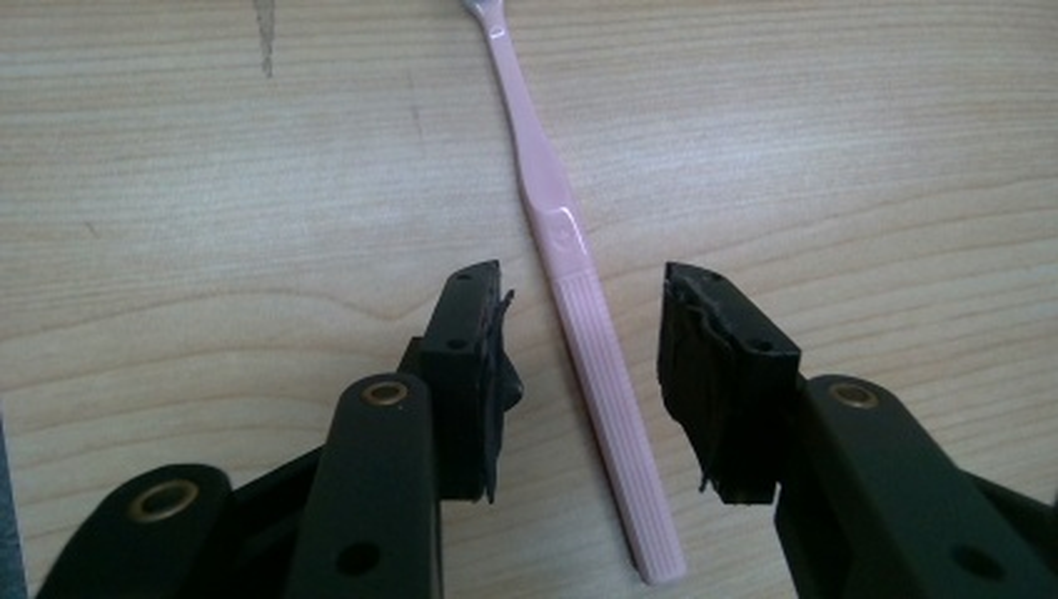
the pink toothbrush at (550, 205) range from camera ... 0.144 metres
